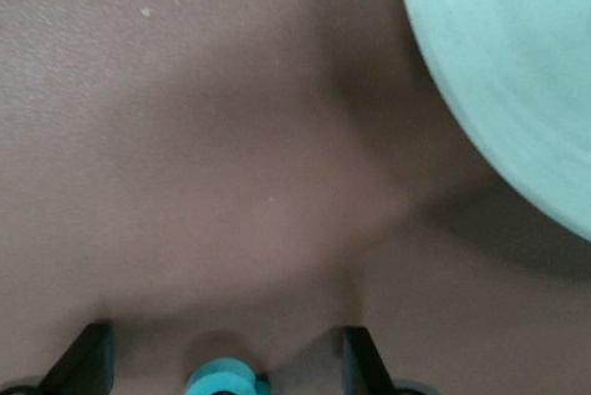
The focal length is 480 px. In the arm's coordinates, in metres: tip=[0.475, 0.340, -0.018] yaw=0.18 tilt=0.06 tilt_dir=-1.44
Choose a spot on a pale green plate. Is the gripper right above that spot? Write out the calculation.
Pale green plate: pixel (546, 79)
Spot straight below the gripper: (231, 344)
Error right in the image: about 0.089 m
Error up in the image: about 0.087 m
Image right, in the arm's axes = (cos(yaw), sin(yaw)) = (cos(0.18), sin(0.18)) = (0.984, 0.179)
Image up, in the arm's axes = (-sin(yaw), cos(yaw)) = (-0.179, 0.984)
Move = error right * image right + error up * image up = 0.089 * (0.984, 0.179) + 0.087 * (-0.179, 0.984) = (0.072, 0.102) m
New position = tip + move = (0.475, 0.340) + (0.072, 0.102) = (0.547, 0.442) m
Distance to move = sqrt(0.072^2 + 0.102^2) = 0.125 m
Lined up (within 0.02 m)? 0.125 >= 0.02, so no
